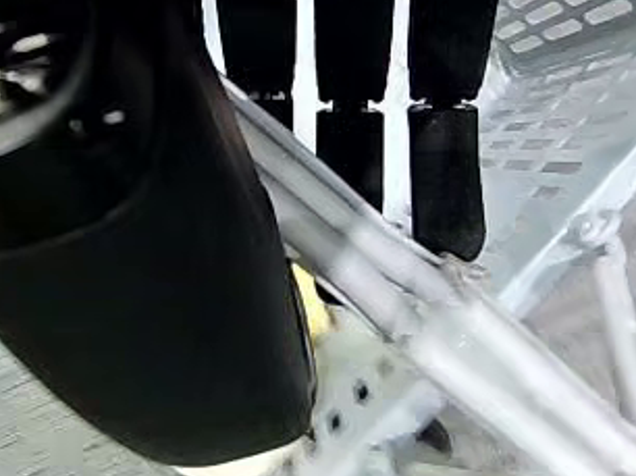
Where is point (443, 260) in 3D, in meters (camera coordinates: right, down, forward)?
(0.025, 0.004, 0.124)

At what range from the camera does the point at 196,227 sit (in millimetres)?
67

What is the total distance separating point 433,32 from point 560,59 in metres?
0.279

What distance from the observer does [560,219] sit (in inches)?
9.46

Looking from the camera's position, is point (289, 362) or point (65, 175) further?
point (289, 362)

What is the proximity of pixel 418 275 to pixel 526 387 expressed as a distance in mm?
32

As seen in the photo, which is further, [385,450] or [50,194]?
[385,450]

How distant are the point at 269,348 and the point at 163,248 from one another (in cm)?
2.7

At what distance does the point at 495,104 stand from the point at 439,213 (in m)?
0.279

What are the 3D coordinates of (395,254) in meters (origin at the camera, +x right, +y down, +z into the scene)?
(0.014, 0.003, 0.116)

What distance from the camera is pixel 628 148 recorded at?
239mm

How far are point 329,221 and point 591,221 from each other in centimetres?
15.7

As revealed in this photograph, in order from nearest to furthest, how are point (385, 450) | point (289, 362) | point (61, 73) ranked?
point (61, 73) < point (289, 362) < point (385, 450)

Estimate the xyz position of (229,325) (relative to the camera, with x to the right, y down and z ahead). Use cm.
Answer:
(-1.1, 1.0, 7.8)

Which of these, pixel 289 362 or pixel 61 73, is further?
pixel 289 362

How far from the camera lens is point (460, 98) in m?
0.124

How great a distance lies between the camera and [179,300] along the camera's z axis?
71 millimetres

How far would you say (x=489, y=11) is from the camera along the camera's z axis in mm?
111

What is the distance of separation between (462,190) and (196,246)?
0.075 meters

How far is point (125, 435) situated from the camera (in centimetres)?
8.6

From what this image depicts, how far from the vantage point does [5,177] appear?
0.054 meters

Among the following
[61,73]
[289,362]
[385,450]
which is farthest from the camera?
[385,450]

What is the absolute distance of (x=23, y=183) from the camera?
0.055 m
